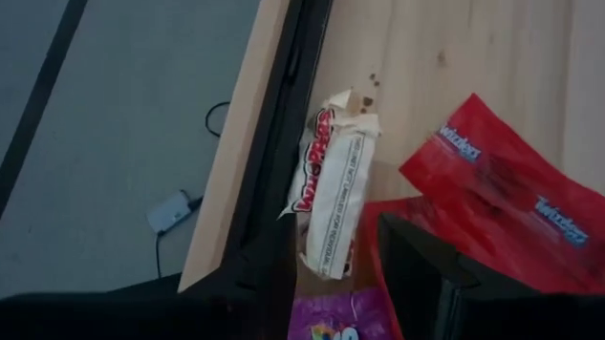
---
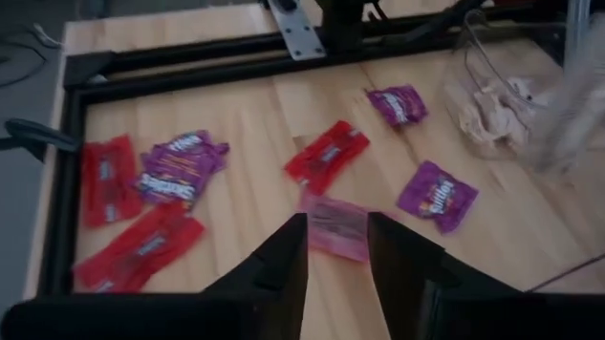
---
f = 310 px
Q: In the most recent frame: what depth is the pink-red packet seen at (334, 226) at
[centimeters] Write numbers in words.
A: Thirty-three centimetres
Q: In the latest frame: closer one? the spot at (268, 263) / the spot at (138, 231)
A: The spot at (268, 263)
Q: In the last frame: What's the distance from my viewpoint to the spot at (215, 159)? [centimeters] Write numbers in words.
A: Thirty-seven centimetres
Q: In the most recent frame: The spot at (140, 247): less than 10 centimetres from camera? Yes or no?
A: No
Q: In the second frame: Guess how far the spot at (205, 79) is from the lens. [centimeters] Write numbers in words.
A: Forty-three centimetres
